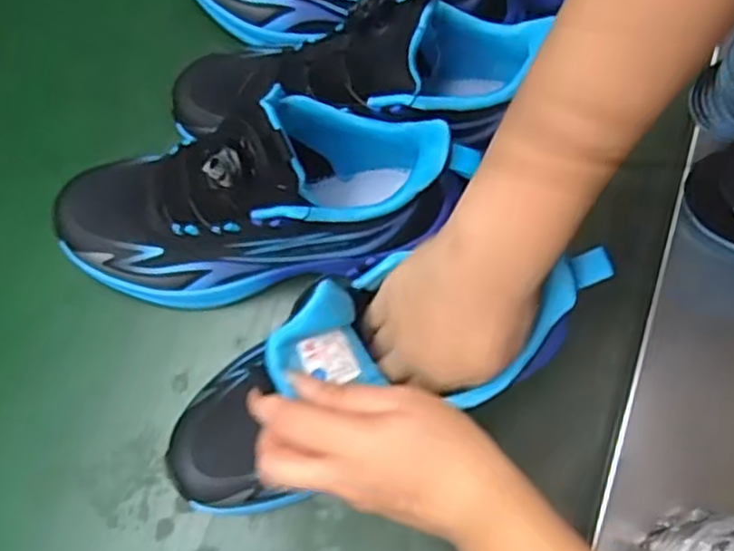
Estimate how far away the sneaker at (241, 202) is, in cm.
41.5
